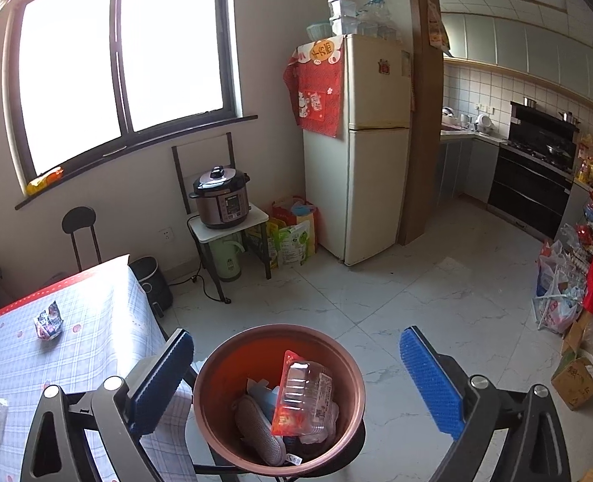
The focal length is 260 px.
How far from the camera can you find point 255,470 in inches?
8.68

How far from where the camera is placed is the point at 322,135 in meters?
1.363

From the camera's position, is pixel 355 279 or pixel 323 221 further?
pixel 323 221

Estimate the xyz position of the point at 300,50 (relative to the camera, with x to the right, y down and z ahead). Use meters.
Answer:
(0.025, -1.125, 1.205)

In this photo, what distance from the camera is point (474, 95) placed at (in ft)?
7.349

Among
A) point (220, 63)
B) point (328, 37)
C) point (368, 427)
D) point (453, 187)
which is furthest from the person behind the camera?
point (453, 187)

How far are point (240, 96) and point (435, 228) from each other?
1829mm

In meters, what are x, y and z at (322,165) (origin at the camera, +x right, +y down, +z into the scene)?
(0.153, -0.445, 1.462)

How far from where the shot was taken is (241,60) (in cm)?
122.3

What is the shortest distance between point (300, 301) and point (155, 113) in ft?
4.646

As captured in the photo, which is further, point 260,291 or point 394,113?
point 260,291

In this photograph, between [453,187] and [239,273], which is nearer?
[239,273]

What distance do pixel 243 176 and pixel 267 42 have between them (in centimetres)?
90.4

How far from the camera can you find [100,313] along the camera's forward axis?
41.3 centimetres

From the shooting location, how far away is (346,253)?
1.562 metres

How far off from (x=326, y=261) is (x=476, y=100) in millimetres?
2859

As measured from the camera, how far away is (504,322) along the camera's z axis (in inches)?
43.20

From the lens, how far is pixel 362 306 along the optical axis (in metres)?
1.344

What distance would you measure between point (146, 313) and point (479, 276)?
187.7 cm

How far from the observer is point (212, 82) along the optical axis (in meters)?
1.347

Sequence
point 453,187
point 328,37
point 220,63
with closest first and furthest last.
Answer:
point 328,37, point 220,63, point 453,187

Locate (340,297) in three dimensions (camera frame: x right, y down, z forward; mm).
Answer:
(249, 318, 1412)

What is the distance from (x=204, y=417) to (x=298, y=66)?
1635 millimetres
